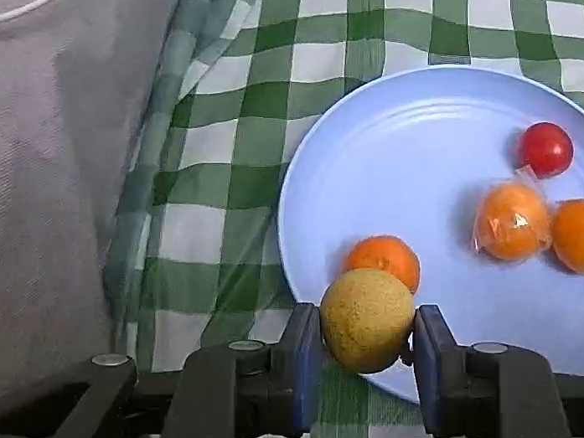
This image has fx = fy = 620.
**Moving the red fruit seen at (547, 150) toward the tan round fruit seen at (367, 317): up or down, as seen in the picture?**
down

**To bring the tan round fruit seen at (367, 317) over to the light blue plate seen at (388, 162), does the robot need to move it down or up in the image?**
up

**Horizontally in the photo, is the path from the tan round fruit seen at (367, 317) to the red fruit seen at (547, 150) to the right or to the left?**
right

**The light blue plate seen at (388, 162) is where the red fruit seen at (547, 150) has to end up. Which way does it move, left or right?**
left

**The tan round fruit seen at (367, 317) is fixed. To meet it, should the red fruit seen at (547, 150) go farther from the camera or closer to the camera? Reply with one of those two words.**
closer

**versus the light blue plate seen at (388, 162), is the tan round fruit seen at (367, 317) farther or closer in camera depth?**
closer

